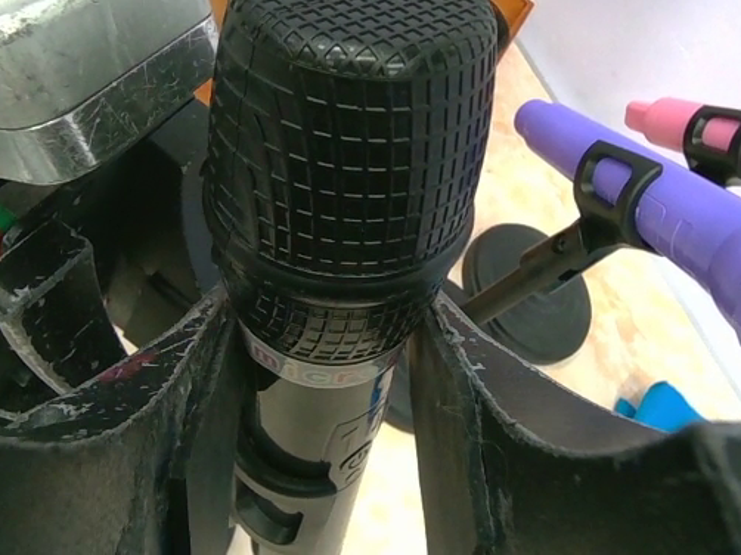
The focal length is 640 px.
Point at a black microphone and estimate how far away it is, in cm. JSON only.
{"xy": [355, 76], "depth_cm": 7.5}
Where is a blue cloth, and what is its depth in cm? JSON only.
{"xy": [663, 411], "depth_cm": 46.2}
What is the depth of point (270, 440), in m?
0.135
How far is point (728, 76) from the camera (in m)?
0.539
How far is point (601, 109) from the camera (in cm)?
64.1
